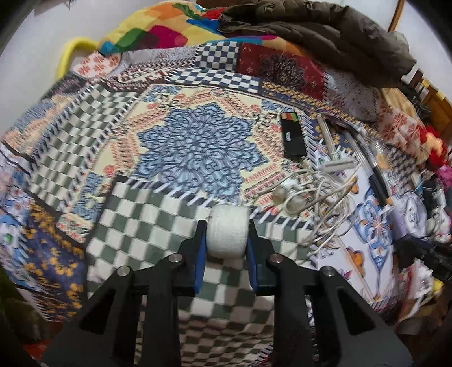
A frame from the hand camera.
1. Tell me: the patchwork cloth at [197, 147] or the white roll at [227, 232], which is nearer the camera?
the white roll
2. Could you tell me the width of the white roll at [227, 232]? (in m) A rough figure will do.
0.03 m
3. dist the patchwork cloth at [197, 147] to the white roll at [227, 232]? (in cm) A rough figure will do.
10 cm
